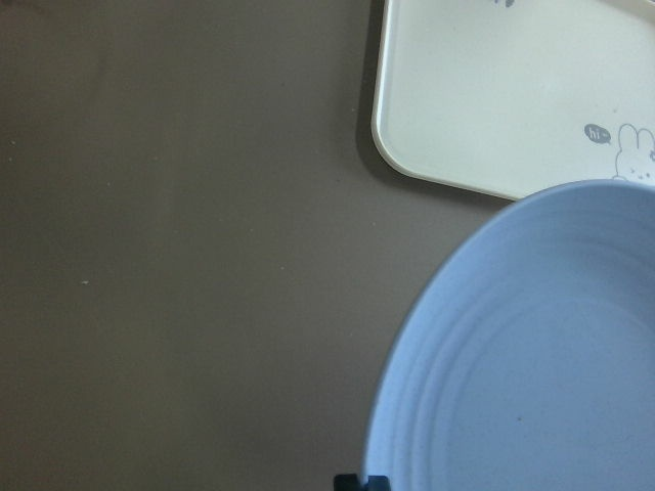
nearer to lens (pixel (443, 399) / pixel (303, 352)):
Pixel (443, 399)
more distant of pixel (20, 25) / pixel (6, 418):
Pixel (20, 25)
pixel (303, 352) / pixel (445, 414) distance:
0.100 m
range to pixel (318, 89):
0.293 m
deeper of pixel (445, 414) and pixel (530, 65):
Pixel (530, 65)
